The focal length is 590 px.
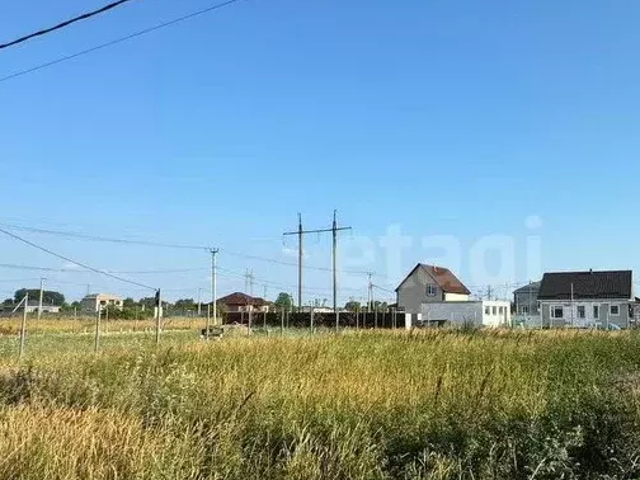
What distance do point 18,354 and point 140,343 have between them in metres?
2.20

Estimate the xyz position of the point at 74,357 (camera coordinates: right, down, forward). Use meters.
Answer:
(-3.57, 1.82, 9.88)

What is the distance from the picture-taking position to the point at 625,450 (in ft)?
11.2

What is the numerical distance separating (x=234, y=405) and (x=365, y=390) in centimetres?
132

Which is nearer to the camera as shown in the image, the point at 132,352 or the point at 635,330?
the point at 132,352

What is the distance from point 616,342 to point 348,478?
806 centimetres

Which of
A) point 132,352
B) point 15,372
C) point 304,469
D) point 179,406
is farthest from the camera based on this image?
point 132,352

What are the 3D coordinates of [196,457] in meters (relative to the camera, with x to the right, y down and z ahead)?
(-0.87, 1.63, 4.63)

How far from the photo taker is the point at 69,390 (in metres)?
7.15

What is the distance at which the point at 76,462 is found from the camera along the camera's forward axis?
4.58 m

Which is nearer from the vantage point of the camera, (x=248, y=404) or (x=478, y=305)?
(x=248, y=404)

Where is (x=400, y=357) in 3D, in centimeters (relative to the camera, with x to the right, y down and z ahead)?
(134, 190, 936)

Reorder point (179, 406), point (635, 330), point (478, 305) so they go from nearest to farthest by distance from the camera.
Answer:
point (179, 406)
point (635, 330)
point (478, 305)

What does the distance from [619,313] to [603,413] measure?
48.6 metres

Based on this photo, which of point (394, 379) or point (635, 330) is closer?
point (394, 379)

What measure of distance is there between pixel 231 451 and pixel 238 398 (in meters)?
1.50

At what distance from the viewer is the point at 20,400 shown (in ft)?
22.3

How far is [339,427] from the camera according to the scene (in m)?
4.83

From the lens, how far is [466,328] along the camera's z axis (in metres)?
23.9

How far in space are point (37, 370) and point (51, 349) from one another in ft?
27.5

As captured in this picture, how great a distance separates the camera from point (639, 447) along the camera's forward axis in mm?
3433

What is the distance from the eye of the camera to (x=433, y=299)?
58.8 metres

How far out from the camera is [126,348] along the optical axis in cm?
1215
